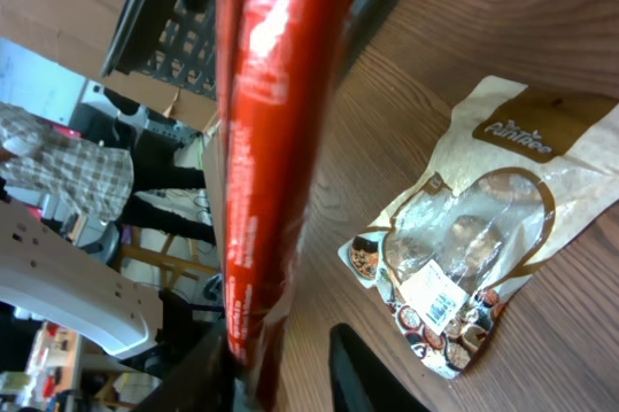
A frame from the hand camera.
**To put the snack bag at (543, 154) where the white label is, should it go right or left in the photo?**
left

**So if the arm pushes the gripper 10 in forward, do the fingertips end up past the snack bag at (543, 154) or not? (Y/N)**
Y

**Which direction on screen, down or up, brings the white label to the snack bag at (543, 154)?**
up

